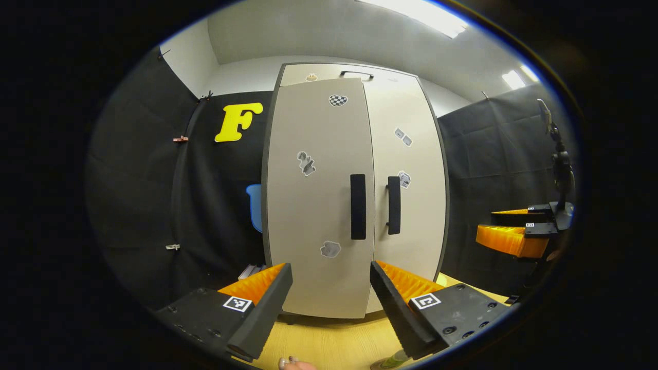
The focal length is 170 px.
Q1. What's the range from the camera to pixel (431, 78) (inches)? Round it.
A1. Approx. 54 in.

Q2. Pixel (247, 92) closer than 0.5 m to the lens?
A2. No.

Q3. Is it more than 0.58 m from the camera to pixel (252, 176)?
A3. Yes.

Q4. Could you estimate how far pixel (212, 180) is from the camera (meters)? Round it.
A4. Approx. 0.81 m.

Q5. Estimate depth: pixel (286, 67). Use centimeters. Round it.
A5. Approx. 46 cm.

